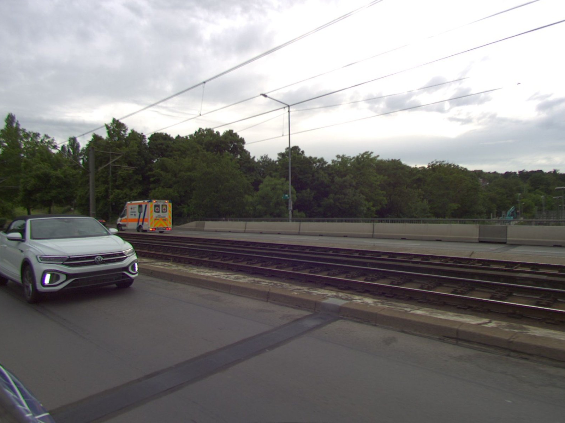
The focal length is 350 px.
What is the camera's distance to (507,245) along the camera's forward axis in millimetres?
15765

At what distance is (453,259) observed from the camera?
10.7 metres

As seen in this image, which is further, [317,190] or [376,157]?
[376,157]

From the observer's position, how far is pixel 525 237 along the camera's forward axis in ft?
53.6

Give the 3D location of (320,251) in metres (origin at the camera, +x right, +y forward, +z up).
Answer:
(1.47, 13.61, -1.50)

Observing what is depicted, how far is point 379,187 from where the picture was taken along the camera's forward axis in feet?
185

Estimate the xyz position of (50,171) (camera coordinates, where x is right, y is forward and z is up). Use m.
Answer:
(-38.61, 59.78, 6.40)

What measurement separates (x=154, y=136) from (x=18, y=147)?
2710cm

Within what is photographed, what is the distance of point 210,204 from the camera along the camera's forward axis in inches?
1503

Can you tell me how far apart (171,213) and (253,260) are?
60.4ft

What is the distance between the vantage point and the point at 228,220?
3635 centimetres

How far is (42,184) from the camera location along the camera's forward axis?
188ft

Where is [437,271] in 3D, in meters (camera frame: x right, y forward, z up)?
(3.75, 8.40, -1.42)

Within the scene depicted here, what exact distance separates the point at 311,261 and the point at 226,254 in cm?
322

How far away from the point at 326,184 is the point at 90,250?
3724cm

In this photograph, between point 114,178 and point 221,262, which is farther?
point 114,178

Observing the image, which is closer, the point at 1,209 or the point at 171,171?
the point at 171,171

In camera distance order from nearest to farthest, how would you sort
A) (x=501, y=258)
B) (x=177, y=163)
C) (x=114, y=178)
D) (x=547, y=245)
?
1. (x=501, y=258)
2. (x=547, y=245)
3. (x=177, y=163)
4. (x=114, y=178)

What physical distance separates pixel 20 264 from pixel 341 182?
38.7m

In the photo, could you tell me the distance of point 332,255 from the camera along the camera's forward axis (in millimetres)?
12131

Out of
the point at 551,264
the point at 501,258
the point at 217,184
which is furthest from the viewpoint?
the point at 217,184

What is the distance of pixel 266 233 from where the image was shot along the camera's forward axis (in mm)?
28131

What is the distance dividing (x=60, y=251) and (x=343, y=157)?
155ft
